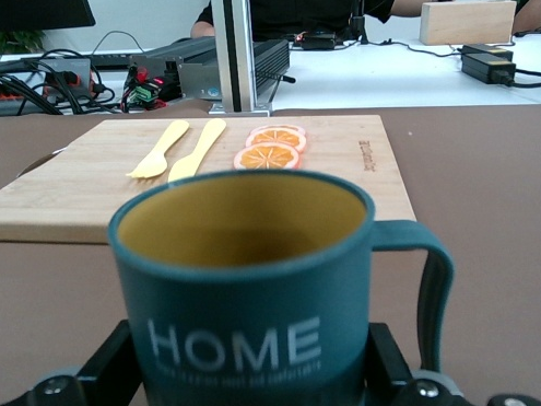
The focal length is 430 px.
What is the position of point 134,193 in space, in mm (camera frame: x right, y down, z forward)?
(-106, -8, 334)

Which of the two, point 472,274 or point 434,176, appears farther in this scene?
point 434,176

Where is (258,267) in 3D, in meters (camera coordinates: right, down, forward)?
(-0.003, 0.014, 0.096)

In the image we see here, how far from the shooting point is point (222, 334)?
9.8 cm

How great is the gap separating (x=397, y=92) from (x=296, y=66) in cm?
27.5

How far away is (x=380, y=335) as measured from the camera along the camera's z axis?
0.457ft

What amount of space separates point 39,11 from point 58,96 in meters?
0.22

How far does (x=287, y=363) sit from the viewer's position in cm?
10.4

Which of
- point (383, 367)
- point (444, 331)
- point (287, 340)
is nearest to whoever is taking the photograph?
point (287, 340)

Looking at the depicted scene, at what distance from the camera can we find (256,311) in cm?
9.6

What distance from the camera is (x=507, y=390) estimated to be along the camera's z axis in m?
0.18

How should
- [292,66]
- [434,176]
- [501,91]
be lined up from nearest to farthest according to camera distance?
[434,176]
[501,91]
[292,66]

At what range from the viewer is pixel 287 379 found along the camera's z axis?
10.5cm

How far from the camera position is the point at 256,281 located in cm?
9.3

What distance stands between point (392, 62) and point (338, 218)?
2.582ft

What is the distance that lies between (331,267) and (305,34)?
105.3cm

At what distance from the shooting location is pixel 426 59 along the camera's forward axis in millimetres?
845

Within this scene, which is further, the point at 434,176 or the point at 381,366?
the point at 434,176

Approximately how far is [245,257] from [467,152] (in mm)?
324

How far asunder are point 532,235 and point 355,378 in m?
0.21

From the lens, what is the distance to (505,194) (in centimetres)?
32.5

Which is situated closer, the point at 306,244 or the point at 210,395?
the point at 210,395

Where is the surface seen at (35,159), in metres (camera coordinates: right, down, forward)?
(-0.251, -0.047, 0.455)
